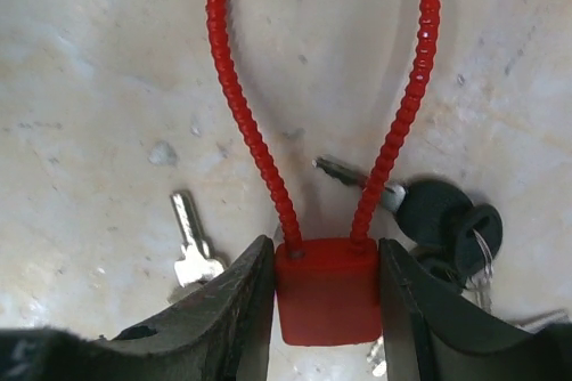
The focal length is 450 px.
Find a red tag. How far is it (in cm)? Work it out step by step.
Location: (327, 290)
Endpoints: (326, 240), (330, 346)
Size in pixels = √((330 − 326)² + (346 − 240)²) = 106 px
Physical size ≈ 3.5 cm
Distance = focal length × physical size / size in pixels = 450 × 3.5 / 106 = 14.9 cm
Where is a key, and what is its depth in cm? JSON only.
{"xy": [198, 265], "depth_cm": 15.4}
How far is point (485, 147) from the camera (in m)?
0.143
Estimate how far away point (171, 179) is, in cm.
14.6
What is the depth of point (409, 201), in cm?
14.5
